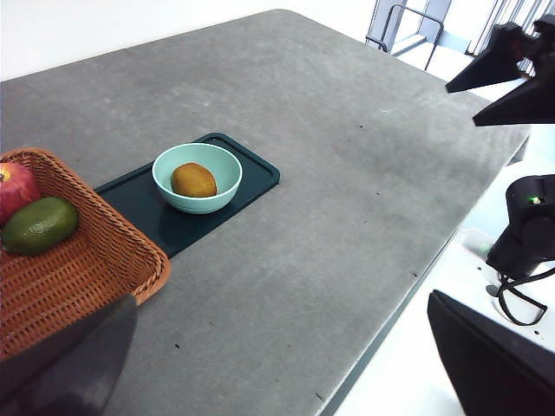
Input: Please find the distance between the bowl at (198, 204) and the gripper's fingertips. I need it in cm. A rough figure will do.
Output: 41 cm
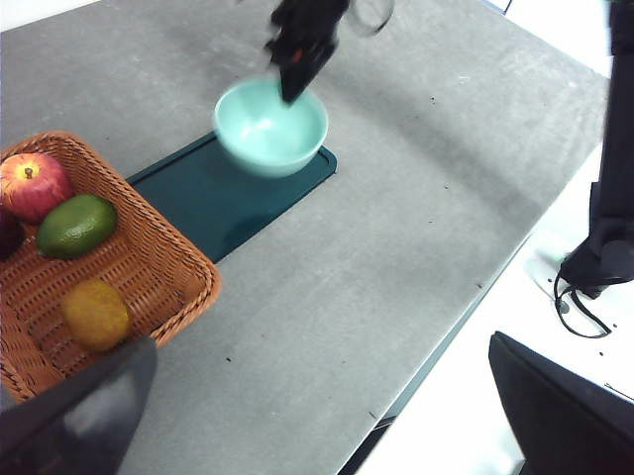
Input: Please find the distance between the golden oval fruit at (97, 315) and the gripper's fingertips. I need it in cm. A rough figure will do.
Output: 36 cm
